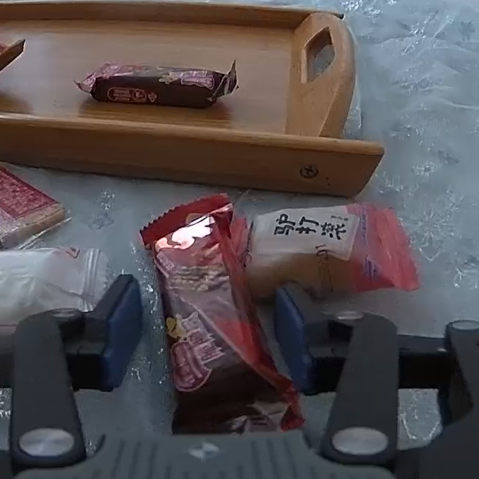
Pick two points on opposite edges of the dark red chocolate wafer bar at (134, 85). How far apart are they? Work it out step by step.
Physical size ≈ 8.9 cm
Endpoints: (79, 87), (236, 84)
Size in the image = √((236 - 79)² + (87 - 84)²) = 157 px
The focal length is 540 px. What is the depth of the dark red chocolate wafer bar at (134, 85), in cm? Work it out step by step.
Distance from the camera = focal length · physical size / size in the image = 540 · 8.9 / 157 = 30.6 cm
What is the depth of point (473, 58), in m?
0.35
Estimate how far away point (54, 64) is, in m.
0.36
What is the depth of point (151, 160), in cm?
23.6
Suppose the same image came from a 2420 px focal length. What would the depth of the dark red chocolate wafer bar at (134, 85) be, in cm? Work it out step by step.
Distance from the camera = focal length · physical size / size in the image = 2420 · 8.9 / 157 = 137.2 cm
